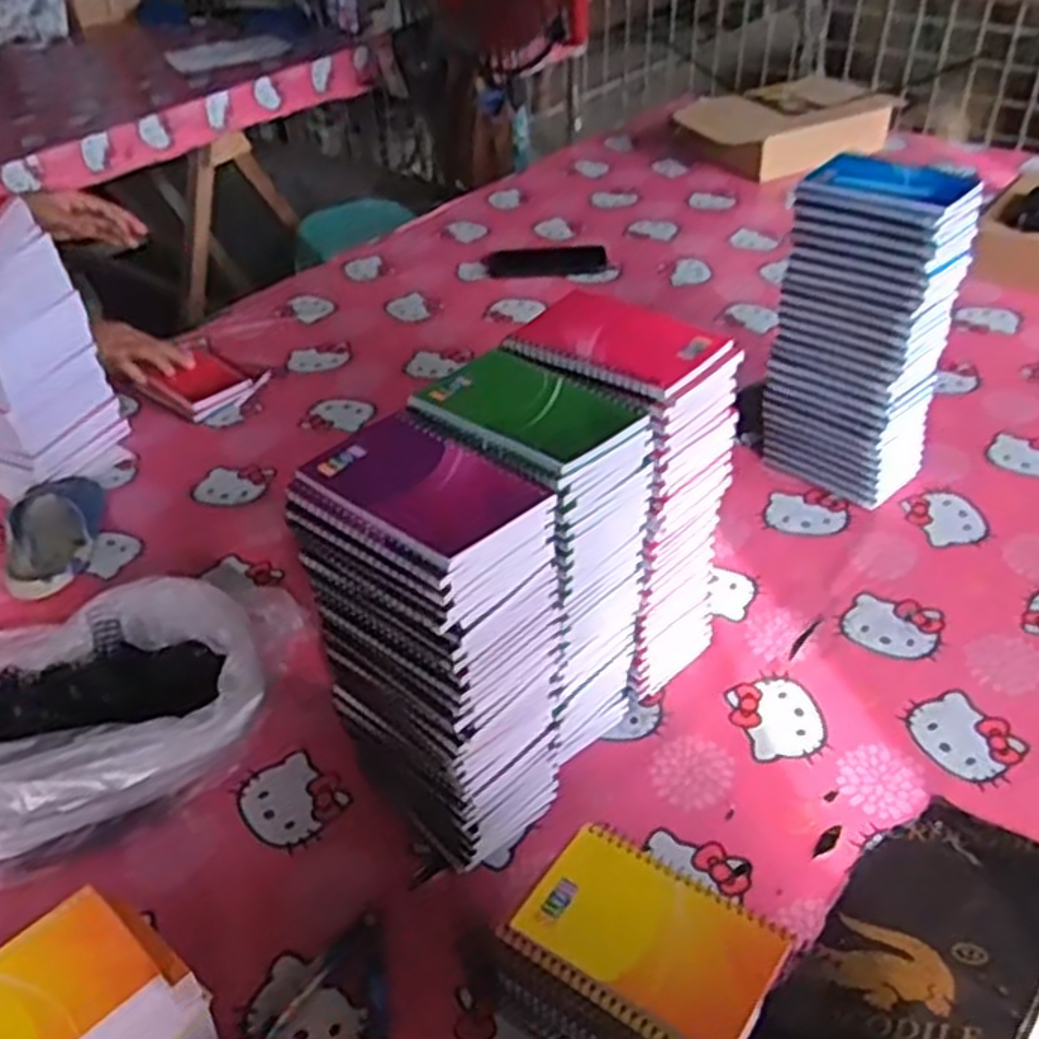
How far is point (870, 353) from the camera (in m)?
0.84
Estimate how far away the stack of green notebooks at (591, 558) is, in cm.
68.0
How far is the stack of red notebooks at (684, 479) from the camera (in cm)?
73.0
